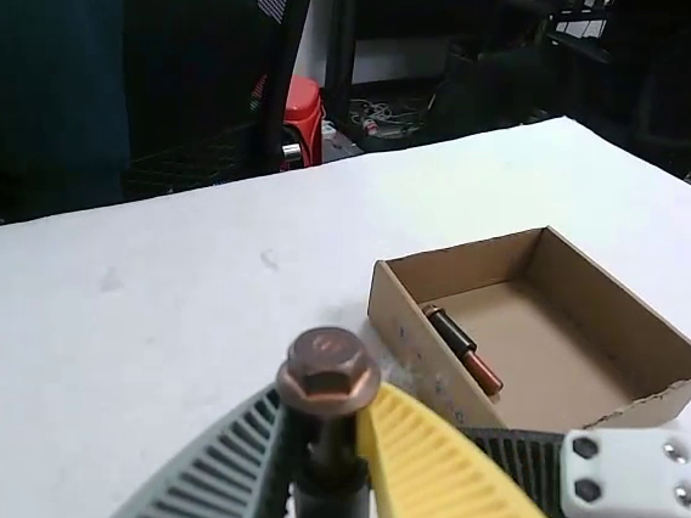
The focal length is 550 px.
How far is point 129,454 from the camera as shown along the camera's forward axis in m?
0.309

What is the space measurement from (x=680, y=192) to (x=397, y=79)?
2081 millimetres

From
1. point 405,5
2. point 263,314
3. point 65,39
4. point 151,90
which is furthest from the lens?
point 405,5

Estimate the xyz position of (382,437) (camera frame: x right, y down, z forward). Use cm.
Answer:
(0.7, 3.2, 9.7)

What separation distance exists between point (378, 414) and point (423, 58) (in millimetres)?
2674

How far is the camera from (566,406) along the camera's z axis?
1.201ft

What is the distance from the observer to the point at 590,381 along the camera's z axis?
1.273 feet

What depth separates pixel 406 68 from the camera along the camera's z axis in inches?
101.09

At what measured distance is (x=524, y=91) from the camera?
1.877 meters

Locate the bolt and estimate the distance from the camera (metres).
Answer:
[324,371], 0.104 metres

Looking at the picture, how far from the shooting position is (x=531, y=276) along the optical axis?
46.7cm

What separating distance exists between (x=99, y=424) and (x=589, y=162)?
62.6 cm

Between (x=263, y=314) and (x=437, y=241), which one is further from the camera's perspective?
(x=437, y=241)

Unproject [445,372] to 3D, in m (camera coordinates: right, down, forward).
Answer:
(0.060, 0.068, 0.325)

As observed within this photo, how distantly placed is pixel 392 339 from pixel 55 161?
40.6 cm

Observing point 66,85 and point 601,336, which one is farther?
point 66,85

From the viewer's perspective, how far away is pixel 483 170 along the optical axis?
2.130ft

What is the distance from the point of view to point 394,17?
2264 millimetres
